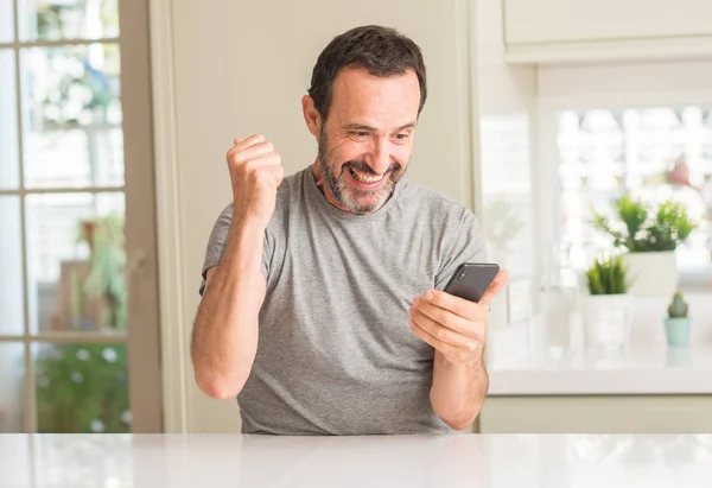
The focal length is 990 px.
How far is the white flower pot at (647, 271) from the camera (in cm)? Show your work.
Edge pixels: (626, 274), (677, 274)
Real size ~ 14.5 cm
Size in the image = 677 - 626 = 51 px
Depth = focal length * real size / size in the image = 990 * 14.5 / 51 = 281.5 cm
